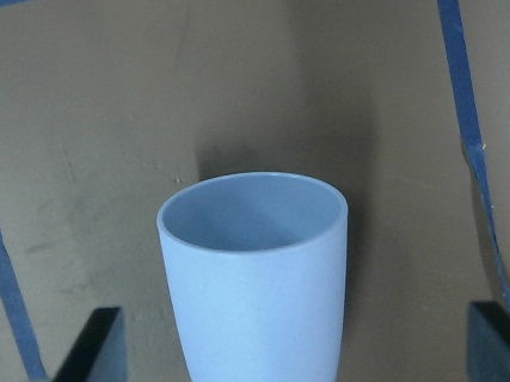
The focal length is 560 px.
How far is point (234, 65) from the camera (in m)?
0.262
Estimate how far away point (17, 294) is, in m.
0.272
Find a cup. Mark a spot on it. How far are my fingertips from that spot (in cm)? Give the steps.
Where the fingertips would meet: at (292, 316), depth: about 16.0 cm
Cup: at (255, 240), depth: about 26.6 cm
Ahead = object depth - fingertip depth = 26.6 - 16.0 = 10.6 cm
Right of the fingertips: about -1.0 cm
Down from the fingertips: about 0.2 cm
Straight-line distance = sqrt(ahead^2 + right^2 + down^2) = sqrt(10.6^2 + (-1.0)^2 + 0.2^2) = 10.6 cm
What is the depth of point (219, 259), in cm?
19.8
